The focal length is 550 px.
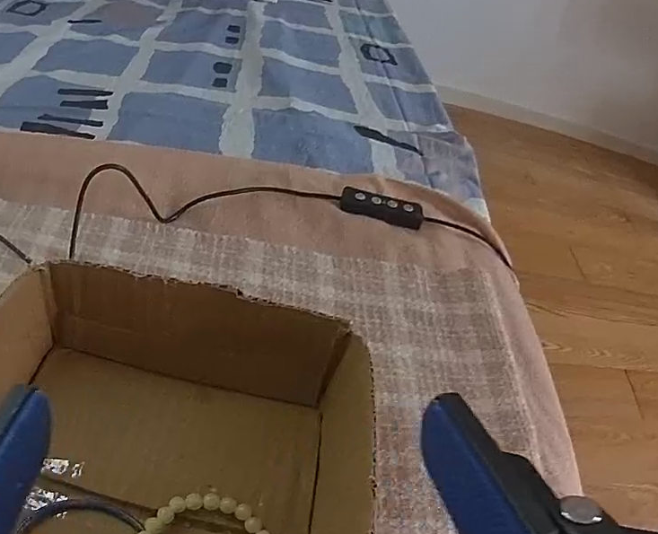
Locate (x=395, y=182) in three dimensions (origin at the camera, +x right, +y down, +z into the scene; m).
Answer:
(0.062, -0.076, 0.504)

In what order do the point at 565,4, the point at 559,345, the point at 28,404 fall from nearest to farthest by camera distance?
the point at 28,404 < the point at 559,345 < the point at 565,4

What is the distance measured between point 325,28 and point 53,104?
550 mm

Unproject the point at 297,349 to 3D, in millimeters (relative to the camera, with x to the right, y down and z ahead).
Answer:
(-15, 41, 273)

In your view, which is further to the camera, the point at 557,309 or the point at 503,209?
the point at 503,209

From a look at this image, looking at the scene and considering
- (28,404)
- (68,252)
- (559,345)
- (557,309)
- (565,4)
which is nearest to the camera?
(28,404)

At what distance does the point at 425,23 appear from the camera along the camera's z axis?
1444mm

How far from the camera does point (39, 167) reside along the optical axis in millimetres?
401

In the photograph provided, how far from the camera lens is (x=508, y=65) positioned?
1.52 metres

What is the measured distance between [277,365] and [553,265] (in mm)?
950

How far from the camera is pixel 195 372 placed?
283 mm

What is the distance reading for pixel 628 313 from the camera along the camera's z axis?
1021 millimetres

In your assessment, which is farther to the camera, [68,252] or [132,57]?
[132,57]

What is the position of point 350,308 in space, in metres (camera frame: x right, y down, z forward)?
(0.014, 0.027, 0.365)

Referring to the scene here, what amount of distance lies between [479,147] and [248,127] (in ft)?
3.35

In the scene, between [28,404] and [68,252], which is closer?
[28,404]

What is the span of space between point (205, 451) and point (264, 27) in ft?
2.39

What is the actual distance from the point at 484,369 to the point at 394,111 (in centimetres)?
42.6

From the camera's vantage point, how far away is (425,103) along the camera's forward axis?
0.73m

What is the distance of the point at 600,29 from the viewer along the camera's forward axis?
143.5cm

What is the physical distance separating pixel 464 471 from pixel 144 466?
0.645 feet

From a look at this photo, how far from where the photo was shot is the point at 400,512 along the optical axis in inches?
10.23

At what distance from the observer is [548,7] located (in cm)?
140.3
